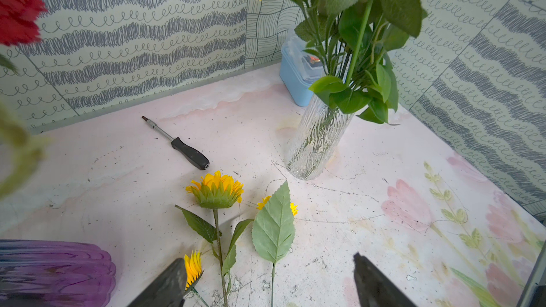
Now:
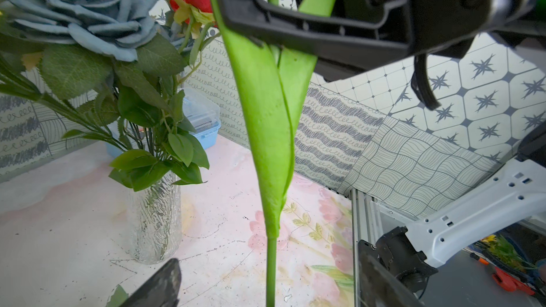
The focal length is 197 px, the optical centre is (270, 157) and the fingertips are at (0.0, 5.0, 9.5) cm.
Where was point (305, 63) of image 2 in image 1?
out of view
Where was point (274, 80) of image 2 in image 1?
out of view
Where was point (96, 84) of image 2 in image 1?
out of view
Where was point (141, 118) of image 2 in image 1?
[354, 39]
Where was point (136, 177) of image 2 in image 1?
[338, 100]
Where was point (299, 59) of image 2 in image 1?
out of view
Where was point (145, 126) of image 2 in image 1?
[349, 51]
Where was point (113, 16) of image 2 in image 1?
out of view
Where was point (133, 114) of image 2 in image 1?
[349, 34]
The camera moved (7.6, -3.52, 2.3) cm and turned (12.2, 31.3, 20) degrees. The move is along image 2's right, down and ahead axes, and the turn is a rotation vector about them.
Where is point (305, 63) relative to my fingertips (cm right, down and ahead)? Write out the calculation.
Same point in image 1: out of view, so can't triangulate
Depth ≈ 8.1 cm
Right of the camera ≈ 1.4 cm
Down from the camera ≈ -3.6 cm
Offset = (right, down, depth) − fingertips = (1.4, -3.6, 8.1) − (0.0, 5.0, 9.5) = (1.4, -8.6, -1.4) cm
Between the fingers? no
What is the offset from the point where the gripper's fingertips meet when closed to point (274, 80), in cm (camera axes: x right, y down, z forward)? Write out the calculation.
Same point in image 1: out of view, so can't triangulate
Depth ≈ 7.6 cm
Right of the camera ≈ 0.1 cm
Down from the camera ≈ -2.8 cm
Offset = (right, down, depth) − fingertips = (0.1, -2.8, 7.6) − (0.0, 5.0, 9.5) = (0.1, -7.8, -1.9) cm
Between the fingers? no
